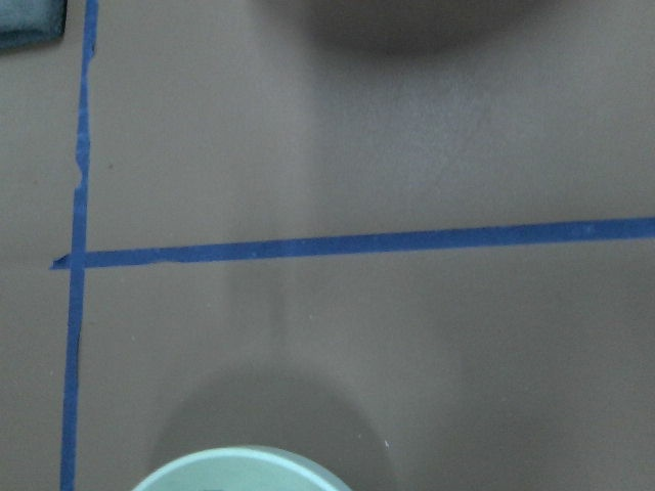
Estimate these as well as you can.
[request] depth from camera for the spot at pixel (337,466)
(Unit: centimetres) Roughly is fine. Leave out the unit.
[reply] 24
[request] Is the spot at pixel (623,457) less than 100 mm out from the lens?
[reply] No.
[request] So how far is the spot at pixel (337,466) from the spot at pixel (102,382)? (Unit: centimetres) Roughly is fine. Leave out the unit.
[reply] 14
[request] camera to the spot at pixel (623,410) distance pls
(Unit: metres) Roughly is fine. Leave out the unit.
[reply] 0.22
